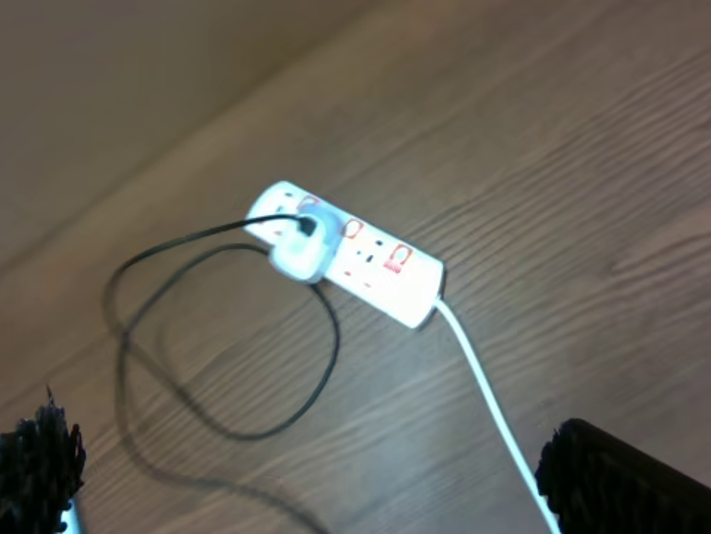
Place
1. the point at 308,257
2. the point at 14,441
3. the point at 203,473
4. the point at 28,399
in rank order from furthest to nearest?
the point at 28,399 → the point at 203,473 → the point at 308,257 → the point at 14,441

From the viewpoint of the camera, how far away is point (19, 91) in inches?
16.53

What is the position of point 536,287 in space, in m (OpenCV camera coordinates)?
(0.161, 0.018, 0.439)

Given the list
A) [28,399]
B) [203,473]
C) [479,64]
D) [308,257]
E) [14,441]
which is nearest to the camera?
[14,441]

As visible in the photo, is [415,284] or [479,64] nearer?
[415,284]

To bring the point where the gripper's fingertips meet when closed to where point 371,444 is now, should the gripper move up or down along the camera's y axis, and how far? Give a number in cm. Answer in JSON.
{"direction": "down", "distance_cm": 12.7}

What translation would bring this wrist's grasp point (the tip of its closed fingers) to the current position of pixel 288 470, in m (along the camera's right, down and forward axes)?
(-0.058, 0.158, 0.357)

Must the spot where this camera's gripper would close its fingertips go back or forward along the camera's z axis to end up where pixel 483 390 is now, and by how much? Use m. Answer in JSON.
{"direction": "forward", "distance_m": 0.332}

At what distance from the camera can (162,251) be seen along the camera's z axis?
539 mm

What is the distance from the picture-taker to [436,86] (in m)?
0.507

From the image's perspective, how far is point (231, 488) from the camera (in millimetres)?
459

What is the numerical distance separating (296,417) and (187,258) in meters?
0.214

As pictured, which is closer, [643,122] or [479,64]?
[643,122]

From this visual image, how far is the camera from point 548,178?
18.06 inches

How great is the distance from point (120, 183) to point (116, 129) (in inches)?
3.27

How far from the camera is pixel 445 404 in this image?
43.4 cm

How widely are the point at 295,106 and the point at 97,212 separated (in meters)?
0.280

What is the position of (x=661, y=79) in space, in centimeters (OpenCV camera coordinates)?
(27.9, -17.2, 45.6)

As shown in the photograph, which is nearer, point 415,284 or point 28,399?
point 415,284

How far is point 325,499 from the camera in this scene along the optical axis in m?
0.438

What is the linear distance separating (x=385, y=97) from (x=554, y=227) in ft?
0.721

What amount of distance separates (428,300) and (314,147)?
214mm

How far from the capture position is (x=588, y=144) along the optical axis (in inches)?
18.01

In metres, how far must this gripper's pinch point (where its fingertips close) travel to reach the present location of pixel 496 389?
0.363

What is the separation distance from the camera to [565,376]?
418mm

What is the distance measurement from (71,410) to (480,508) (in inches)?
17.35

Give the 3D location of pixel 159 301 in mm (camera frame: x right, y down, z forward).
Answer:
(-221, 39, 525)
